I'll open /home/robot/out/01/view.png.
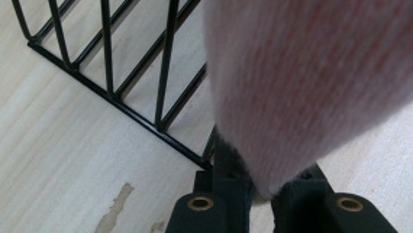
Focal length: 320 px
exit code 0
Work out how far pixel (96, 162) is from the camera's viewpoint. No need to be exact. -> ~7 in
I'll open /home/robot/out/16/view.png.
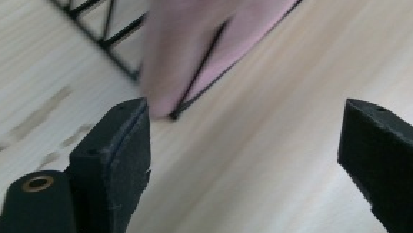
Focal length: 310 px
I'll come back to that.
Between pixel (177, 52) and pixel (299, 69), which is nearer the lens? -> pixel (177, 52)
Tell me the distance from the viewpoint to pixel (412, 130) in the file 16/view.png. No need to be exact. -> ~3 in
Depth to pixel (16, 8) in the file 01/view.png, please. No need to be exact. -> ~7 in
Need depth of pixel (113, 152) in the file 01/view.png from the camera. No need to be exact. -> ~7 in
